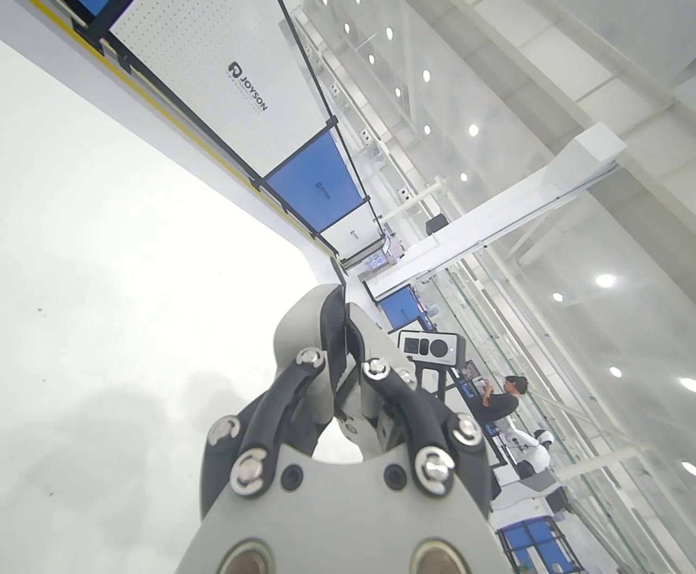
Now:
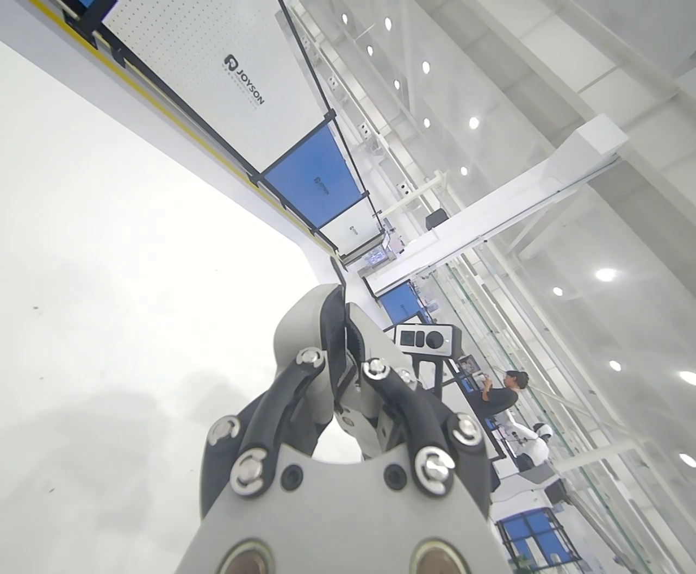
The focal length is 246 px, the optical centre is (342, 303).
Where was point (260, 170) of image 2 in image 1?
[262, 175]
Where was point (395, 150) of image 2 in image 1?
[396, 156]
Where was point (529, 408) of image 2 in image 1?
[530, 414]
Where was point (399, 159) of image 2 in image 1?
[400, 165]
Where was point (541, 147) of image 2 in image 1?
[540, 154]
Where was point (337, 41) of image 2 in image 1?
[340, 49]
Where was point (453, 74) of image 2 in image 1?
[453, 82]
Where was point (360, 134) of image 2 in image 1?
[361, 140]
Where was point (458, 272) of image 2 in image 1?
[458, 277]
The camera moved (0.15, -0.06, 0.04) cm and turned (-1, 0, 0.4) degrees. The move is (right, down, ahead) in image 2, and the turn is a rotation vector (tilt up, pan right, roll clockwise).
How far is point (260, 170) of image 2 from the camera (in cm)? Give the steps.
Match in image 1: (262, 175)
Lens distortion: small
With the camera's turn undone = (262, 175) rotated by (1, 0, -0.4) degrees = (260, 170)
Parallax in x = 260 - 260 = 0 px, too small to triangulate
Estimated depth ≈ 217.6 cm
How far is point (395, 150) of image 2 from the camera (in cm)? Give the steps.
Match in image 1: (396, 156)
Lens distortion: small
With the camera's turn undone = (396, 156) rotated by (1, 0, -0.4) degrees = (396, 150)
Parallax in x = 396 - 395 = 1 px, too small to triangulate
Estimated depth ≈ 550.2 cm
